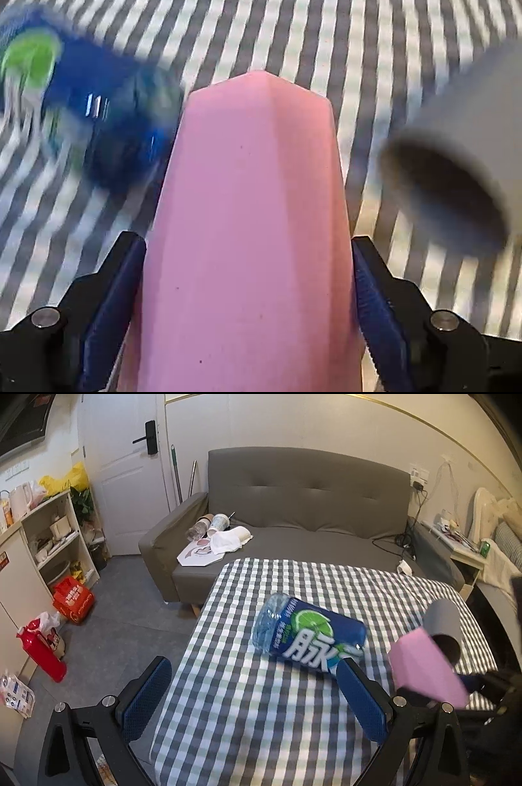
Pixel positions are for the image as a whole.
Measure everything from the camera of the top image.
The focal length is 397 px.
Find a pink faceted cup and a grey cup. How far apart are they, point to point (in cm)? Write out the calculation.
Pink faceted cup: pixel (250, 260), depth ≈ 9.1 cm
Grey cup: pixel (484, 150), depth ≈ 12.0 cm
Offset in the image plane ≈ 8.5 cm
Depth offset = 12.0 - 9.1 = 2.9 cm
Distance = √(offset in the image plane² + depth offset²) = √(8.5² + 2.9²) = 9.0 cm
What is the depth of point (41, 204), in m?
0.193
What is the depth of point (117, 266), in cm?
9.4
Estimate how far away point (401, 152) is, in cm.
16.8
